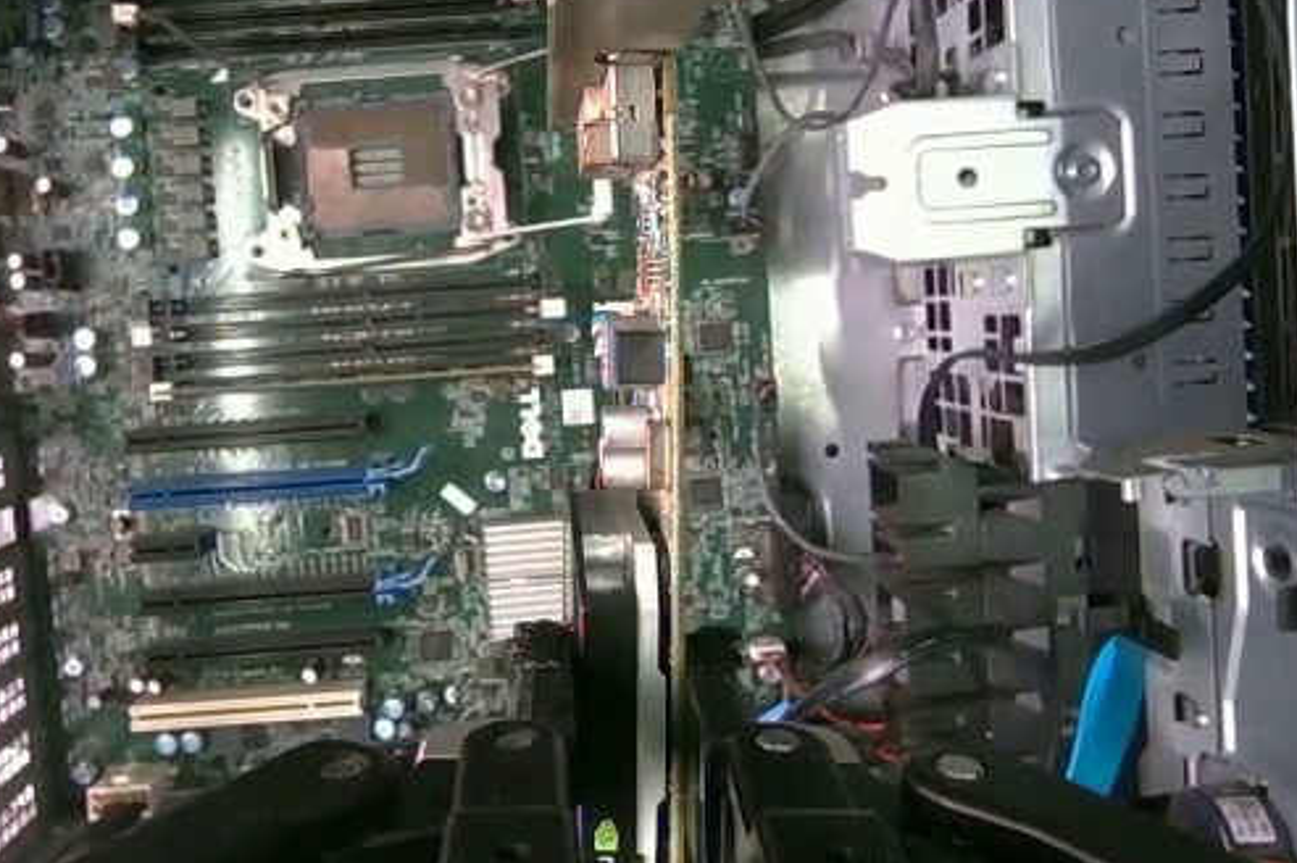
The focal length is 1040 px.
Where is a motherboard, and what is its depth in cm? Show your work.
Location: (319, 314)
Endpoints: (9, 384), (768, 326)
Apparent span = √((768 - 9)² + (384 - 326)²) = 761 px
Actual span ≈ 28.4 cm
Distance = focal length · actual span / apparent span = 1040 · 28.4 / 761 = 38.8 cm
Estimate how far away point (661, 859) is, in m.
0.13
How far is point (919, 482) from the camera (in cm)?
32.3
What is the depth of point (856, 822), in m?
0.09
